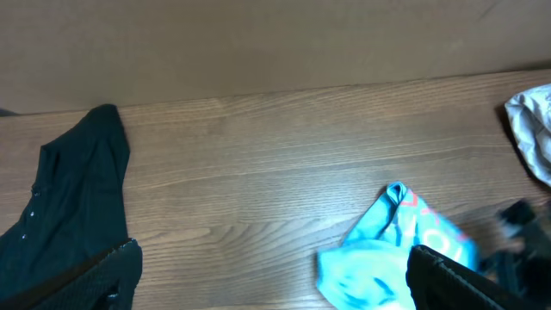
What's the end-effector-frame vertical offset between the gripper's line and the blue fabric at (362,267)?
(A) 0.263 metres down
(B) 0.263 metres up
A
Relative to the TCP, is the blue fabric at (362,267) off to the right?
(A) Yes
(B) No
A
how far is the blue fabric at (362,267) in front of gripper along the direction its pointing
(A) 0.231 metres
(B) 0.402 metres
(C) 0.698 metres
(D) 0.133 metres
A
